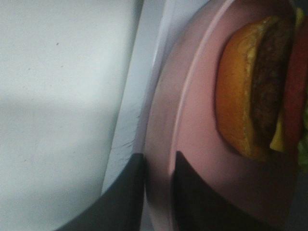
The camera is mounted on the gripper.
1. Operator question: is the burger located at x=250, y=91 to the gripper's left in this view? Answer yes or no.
No
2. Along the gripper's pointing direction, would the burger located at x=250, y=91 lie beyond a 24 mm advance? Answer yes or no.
Yes
